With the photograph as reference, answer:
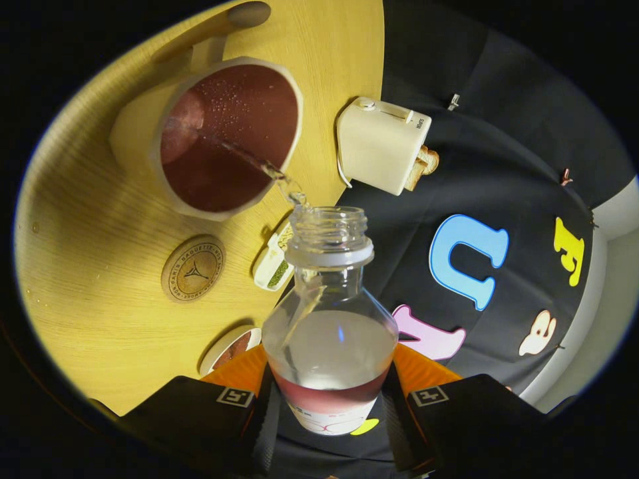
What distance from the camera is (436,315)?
553 millimetres

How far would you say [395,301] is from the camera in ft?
1.915

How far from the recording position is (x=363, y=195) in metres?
0.672

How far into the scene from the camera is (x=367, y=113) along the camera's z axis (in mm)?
314

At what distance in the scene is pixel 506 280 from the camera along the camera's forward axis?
1.753 feet

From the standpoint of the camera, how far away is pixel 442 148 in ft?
2.216

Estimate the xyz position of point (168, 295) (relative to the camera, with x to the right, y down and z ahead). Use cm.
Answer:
(-15.6, 6.3, 17.6)

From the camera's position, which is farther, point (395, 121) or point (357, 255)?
point (395, 121)

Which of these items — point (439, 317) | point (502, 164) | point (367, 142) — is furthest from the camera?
point (502, 164)

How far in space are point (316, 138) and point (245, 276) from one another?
289mm

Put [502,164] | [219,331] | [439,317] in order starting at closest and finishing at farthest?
[219,331]
[439,317]
[502,164]

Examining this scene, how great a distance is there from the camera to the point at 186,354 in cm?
21.3

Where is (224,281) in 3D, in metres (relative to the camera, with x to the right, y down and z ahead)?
(-0.126, 0.061, 0.265)

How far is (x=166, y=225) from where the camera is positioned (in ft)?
0.530

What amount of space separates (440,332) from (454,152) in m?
0.753

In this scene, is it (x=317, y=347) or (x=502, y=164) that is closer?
(x=317, y=347)

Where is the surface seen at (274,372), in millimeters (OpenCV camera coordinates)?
(-23, 74, 86)

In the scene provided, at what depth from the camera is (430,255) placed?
0.599 m

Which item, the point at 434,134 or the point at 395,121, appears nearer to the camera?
the point at 395,121

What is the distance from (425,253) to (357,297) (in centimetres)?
59.9

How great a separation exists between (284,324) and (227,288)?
0.222 metres

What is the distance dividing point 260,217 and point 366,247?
240 millimetres

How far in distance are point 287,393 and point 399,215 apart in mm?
642
